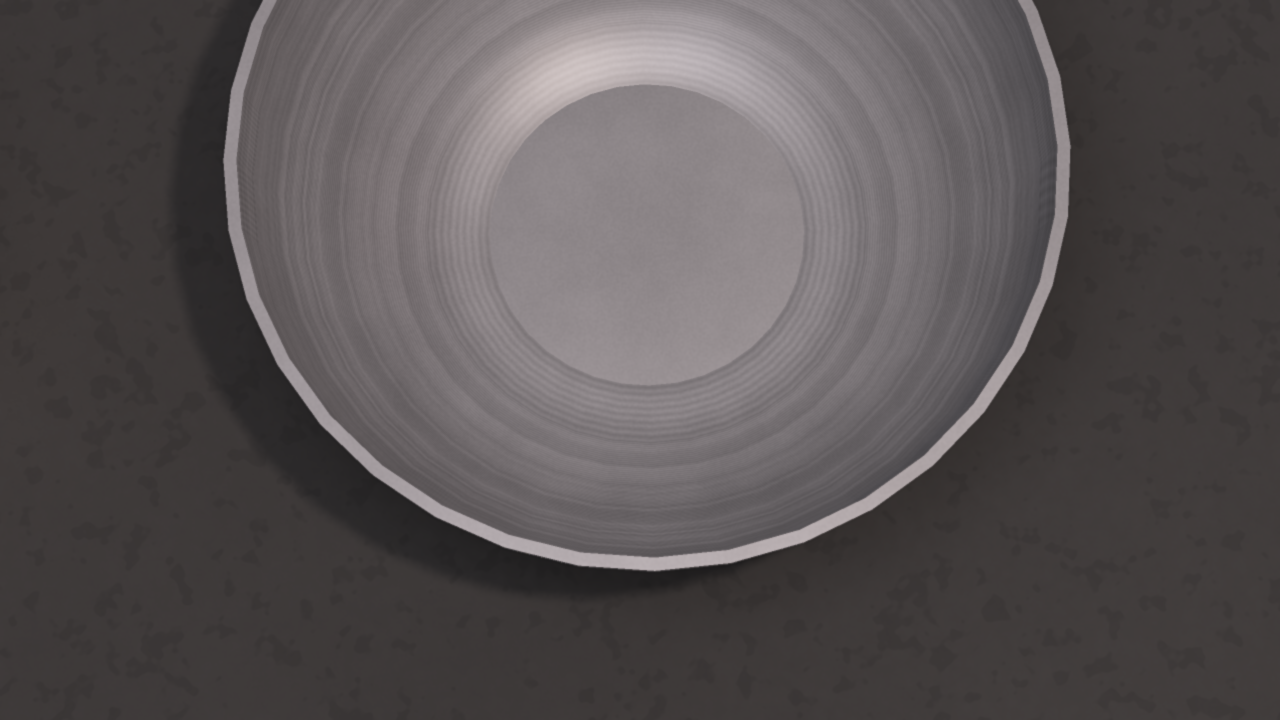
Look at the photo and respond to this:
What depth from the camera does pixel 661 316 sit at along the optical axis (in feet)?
2.433

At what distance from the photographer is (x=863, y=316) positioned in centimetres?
73.5

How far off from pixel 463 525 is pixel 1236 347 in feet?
0.693

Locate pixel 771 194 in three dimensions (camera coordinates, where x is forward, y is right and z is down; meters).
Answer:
(0.750, 0.034, -0.042)

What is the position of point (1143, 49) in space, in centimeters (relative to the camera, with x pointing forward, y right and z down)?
(76.3, 13.1, -8.1)

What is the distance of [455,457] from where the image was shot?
70.9cm

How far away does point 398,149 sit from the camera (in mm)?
742

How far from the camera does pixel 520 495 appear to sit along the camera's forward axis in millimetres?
706

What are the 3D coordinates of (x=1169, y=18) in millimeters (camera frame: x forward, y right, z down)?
(766, 138, -89)

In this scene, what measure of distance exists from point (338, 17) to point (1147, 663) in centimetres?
25.5

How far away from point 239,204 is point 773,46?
0.153m

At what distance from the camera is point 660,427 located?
0.732m

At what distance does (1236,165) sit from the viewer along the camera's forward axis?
75.6cm

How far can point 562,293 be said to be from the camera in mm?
743

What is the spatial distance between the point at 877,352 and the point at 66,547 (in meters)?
0.208

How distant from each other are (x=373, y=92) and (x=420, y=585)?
4.88 inches

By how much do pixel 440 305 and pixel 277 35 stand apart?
0.082 metres

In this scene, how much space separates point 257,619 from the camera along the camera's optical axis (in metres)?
0.727
